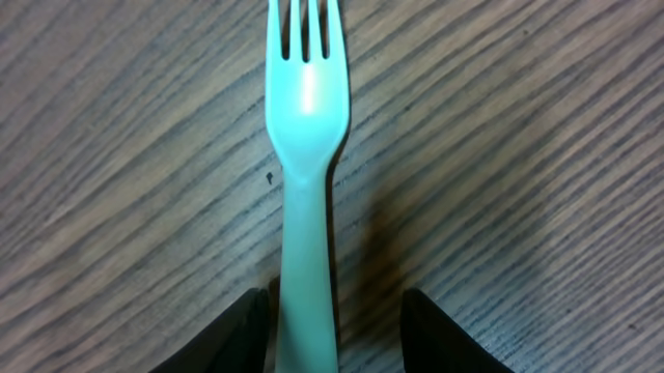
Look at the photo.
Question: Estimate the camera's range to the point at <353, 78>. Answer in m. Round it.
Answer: 0.10 m

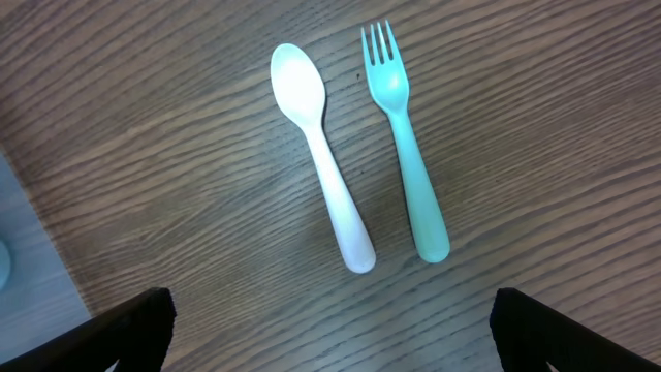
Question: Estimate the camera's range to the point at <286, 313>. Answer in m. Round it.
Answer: 0.24 m

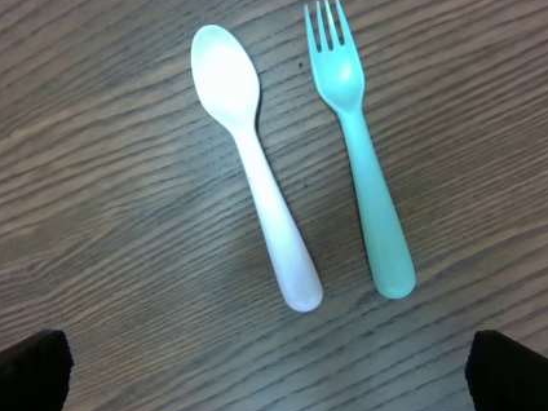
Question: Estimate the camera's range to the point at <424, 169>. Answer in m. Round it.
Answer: 0.23 m

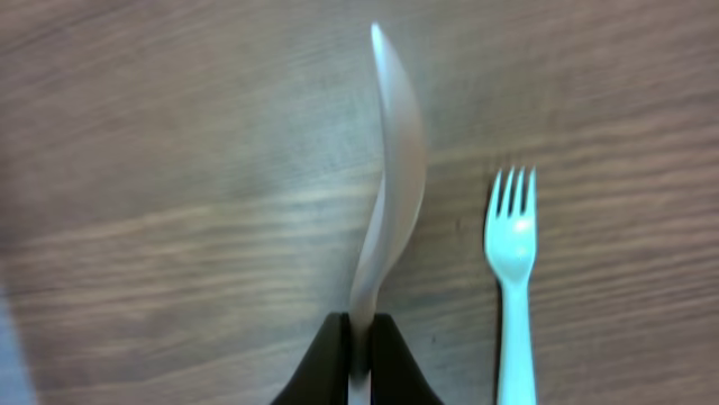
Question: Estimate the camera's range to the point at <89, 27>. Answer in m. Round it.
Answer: 0.19 m

